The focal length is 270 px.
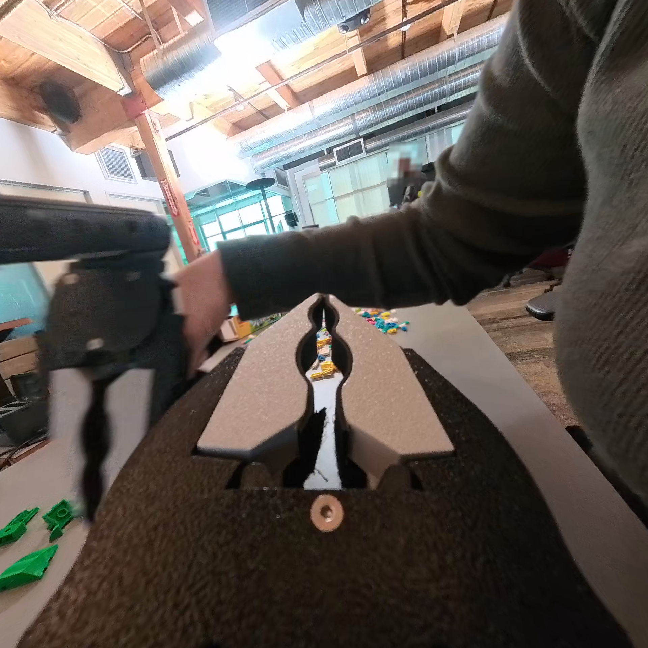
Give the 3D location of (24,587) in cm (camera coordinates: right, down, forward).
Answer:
(-19.2, 16.9, 17.4)

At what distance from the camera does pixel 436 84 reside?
4320 millimetres

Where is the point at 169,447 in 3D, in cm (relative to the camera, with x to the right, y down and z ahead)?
(-3.6, 2.9, 6.4)

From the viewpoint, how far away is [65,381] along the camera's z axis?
0.155 meters

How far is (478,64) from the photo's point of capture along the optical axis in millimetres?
4094

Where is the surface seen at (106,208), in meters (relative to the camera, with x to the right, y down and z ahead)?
(-0.110, -0.059, 0.138)

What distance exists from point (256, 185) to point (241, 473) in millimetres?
4136

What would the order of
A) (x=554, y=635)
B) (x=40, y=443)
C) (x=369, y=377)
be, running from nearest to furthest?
(x=554, y=635), (x=369, y=377), (x=40, y=443)

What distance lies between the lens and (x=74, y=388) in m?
0.154

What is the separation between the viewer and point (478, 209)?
22.5 cm

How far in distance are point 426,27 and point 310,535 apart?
229.99 inches

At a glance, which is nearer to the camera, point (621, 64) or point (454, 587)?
point (454, 587)

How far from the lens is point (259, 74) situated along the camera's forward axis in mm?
3487

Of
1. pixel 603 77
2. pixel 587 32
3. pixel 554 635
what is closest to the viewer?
pixel 554 635

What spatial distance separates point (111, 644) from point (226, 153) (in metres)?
5.863

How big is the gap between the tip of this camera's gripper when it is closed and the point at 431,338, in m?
0.296

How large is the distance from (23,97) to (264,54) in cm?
302.4

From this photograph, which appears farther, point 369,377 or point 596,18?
point 596,18

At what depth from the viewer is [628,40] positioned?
3.84 inches

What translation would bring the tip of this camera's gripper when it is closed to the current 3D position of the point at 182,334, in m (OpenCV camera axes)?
(-0.081, 0.021, 0.002)

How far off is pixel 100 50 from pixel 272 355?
454.2cm

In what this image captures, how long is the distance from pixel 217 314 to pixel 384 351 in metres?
0.158

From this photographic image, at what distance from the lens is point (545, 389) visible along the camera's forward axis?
1251 millimetres

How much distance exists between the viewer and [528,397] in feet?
0.758

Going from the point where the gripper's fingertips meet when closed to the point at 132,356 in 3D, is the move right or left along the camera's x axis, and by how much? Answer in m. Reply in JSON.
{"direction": "left", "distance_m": 0.107}

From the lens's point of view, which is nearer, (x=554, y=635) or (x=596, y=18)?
(x=554, y=635)

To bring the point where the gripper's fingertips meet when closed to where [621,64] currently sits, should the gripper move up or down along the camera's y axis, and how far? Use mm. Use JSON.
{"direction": "up", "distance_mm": 80}
